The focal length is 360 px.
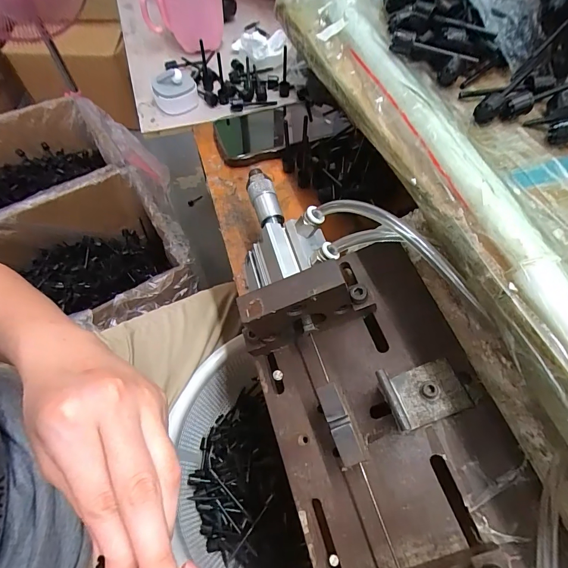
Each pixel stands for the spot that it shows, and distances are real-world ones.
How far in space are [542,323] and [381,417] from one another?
121 mm

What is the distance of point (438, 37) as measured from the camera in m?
0.260

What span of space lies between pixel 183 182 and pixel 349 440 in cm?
128.5

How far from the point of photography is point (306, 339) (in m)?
0.283

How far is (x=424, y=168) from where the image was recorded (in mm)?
223

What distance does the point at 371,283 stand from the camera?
0.289m

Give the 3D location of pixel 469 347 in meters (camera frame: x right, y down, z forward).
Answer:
(0.137, 0.047, 0.266)

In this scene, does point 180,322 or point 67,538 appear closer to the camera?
point 67,538

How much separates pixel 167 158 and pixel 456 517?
1368 millimetres

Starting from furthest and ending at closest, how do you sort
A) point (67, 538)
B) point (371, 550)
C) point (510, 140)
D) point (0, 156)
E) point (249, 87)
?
point (0, 156), point (249, 87), point (67, 538), point (510, 140), point (371, 550)

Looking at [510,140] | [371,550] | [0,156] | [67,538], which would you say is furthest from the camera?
[0,156]

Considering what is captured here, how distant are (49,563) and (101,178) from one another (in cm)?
69.1

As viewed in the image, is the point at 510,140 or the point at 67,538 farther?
the point at 67,538

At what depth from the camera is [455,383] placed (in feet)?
0.789

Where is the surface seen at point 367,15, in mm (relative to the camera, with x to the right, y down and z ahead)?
(69, -222, 296)

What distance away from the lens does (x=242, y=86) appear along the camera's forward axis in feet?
1.606

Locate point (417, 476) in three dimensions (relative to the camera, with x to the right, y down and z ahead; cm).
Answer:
(8.5, 12.3, 22.9)

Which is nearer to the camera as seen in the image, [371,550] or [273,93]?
[371,550]

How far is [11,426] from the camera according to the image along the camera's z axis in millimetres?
311

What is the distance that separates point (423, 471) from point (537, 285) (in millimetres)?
137

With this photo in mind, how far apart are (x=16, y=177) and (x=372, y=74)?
3.205ft

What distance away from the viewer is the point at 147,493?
0.527 ft

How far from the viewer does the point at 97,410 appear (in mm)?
168
